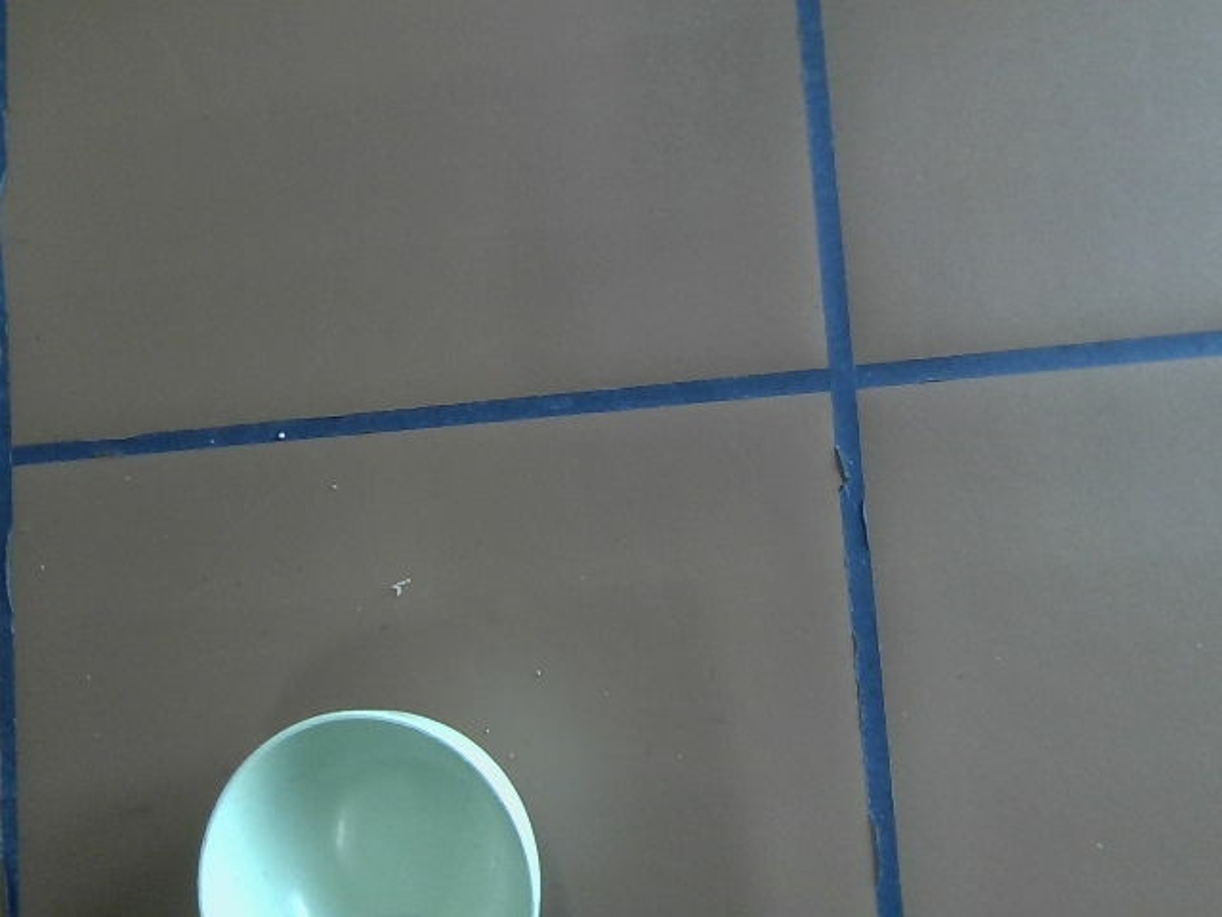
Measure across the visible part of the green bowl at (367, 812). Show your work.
Real span ≈ 12.2 cm
Edge pixels: (212, 813), (526, 813)
Span in the image = 526 - 212 = 314 px
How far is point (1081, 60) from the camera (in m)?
0.36
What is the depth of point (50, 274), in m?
0.43
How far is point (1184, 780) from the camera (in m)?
0.34
